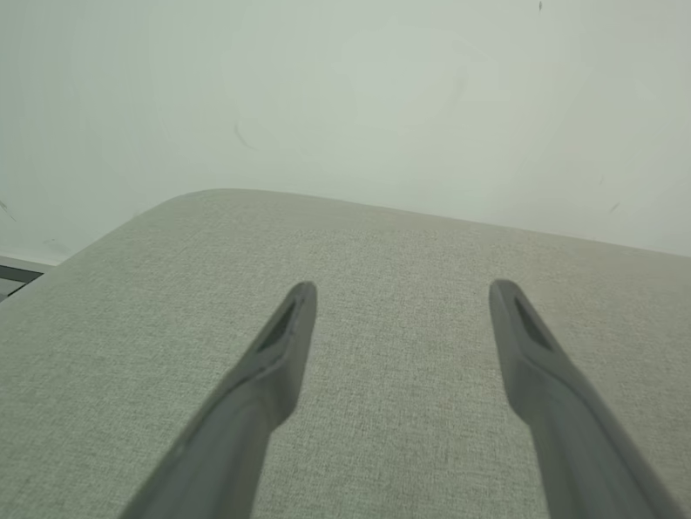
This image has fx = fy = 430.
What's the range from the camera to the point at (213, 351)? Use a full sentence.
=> The camera is separated from the point at (213, 351) by 0.268 meters.
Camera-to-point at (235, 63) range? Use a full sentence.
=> The point at (235, 63) has a depth from the camera of 0.622 meters.
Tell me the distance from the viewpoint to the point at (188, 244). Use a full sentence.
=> In this image, the depth of the point at (188, 244) is roughly 0.392 meters.
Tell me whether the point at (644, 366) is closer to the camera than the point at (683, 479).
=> No
